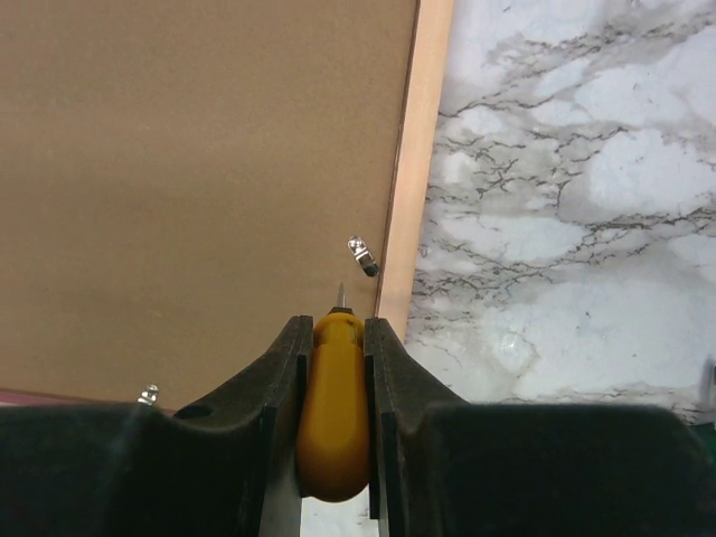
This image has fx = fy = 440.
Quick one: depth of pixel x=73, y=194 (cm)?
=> 22.5 cm
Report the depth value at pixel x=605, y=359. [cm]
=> 24.5 cm
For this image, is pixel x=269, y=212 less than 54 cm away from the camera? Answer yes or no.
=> yes
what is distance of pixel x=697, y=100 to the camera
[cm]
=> 21.8 cm
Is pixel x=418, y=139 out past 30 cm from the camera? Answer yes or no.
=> no
